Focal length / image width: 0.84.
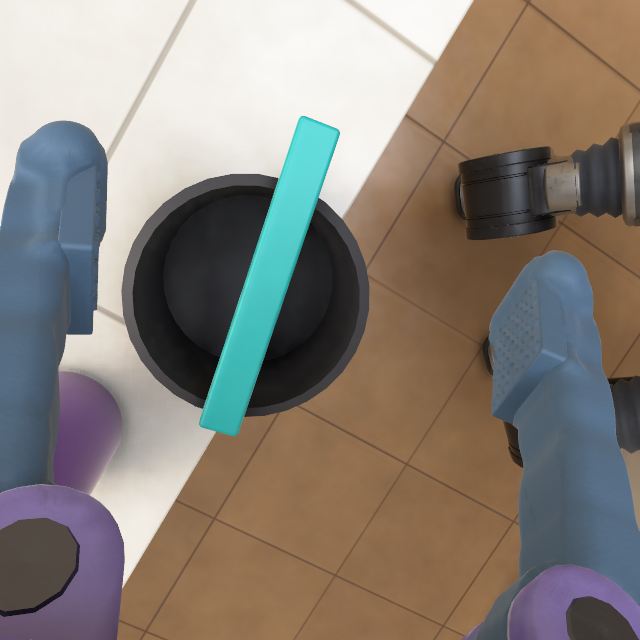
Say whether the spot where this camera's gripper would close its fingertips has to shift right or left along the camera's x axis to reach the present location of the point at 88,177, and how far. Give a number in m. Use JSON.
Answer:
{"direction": "left", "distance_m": 0.046}

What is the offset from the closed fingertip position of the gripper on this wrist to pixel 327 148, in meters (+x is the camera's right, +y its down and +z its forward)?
(0.003, -0.050, 0.087)

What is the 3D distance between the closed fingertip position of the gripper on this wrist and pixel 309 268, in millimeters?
183

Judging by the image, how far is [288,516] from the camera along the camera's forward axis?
115.9cm

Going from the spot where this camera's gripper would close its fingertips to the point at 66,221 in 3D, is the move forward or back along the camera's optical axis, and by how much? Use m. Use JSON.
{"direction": "back", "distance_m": 0.040}

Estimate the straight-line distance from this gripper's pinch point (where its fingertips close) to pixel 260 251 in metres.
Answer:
0.095

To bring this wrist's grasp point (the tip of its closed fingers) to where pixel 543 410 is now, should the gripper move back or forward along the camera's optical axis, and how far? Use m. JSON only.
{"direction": "back", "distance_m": 0.030}

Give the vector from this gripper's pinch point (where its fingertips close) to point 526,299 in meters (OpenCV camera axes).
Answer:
(0.048, 0.015, -0.008)

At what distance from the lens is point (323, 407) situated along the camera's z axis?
1123 millimetres

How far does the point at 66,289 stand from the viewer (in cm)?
9.3

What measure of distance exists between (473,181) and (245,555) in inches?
35.27

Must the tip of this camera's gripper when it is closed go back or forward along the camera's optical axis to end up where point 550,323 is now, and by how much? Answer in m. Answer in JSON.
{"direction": "back", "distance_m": 0.020}

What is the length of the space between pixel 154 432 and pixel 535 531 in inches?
10.96

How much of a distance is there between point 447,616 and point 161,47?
1.334 meters

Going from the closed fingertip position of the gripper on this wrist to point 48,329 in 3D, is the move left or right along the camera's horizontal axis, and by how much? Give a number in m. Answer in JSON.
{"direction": "left", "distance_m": 0.040}

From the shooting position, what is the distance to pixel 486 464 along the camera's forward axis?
1.196 metres

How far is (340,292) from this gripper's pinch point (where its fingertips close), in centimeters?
16.0

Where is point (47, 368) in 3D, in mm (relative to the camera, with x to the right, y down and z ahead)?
(-37, 7, 74)

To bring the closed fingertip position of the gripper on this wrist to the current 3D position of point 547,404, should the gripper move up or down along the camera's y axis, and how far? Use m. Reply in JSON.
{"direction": "down", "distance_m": 0.036}

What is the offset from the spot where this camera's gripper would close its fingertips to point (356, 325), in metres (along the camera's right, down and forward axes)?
(0.017, 0.023, 0.113)
